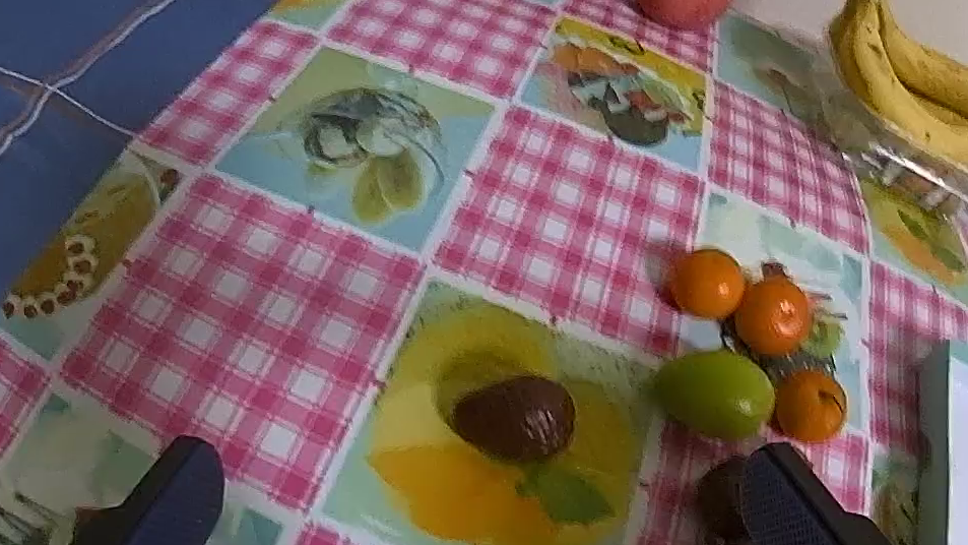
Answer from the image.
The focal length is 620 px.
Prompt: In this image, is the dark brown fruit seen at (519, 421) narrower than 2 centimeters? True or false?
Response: false

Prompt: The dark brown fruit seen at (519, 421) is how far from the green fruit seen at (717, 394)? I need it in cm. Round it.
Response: roughly 9 centimeters

